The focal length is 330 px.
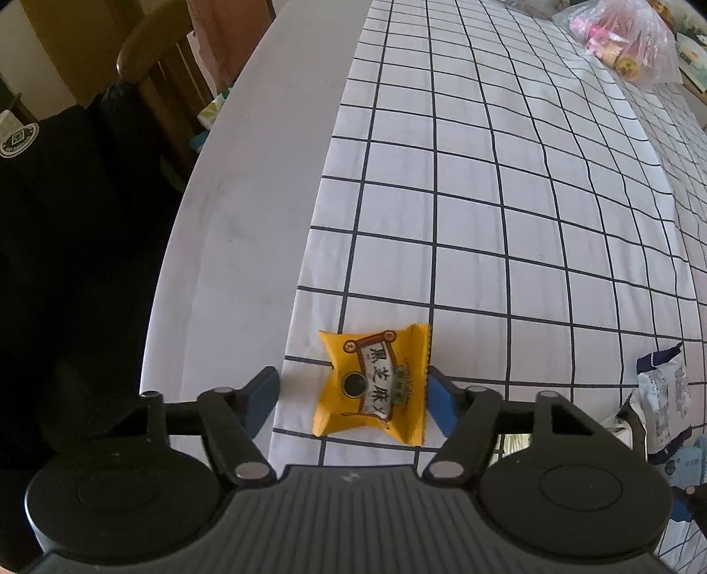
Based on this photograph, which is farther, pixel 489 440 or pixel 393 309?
pixel 393 309

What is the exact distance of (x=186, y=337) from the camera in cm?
17.1

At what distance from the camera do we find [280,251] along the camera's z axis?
18.8 cm

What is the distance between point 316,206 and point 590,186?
0.730ft

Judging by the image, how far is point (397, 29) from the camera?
0.921 feet

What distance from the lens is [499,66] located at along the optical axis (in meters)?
0.26

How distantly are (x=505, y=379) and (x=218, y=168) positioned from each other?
23.0 cm

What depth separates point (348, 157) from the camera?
8.27 inches

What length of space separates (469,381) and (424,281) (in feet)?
0.20

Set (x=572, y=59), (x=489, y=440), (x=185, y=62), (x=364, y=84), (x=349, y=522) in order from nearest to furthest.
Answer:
(x=349, y=522)
(x=489, y=440)
(x=364, y=84)
(x=572, y=59)
(x=185, y=62)

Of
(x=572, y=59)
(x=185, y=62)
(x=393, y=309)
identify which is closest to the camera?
(x=393, y=309)

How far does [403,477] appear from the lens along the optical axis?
58 millimetres

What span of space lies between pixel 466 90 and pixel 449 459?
0.960ft

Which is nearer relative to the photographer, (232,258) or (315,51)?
(232,258)

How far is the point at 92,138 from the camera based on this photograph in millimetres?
320

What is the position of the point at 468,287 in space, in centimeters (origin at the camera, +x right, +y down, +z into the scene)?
(6.7, -0.4, 18.0)

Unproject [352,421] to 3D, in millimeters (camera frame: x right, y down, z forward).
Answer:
(1, 56, 139)

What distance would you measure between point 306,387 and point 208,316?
0.07 meters

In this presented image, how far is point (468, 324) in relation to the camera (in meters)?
0.17

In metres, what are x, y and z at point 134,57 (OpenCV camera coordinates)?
(-0.304, -0.334, 0.299)

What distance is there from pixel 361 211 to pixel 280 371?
0.10 metres

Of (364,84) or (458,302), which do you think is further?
(364,84)

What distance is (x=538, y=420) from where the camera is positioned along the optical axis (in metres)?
0.07
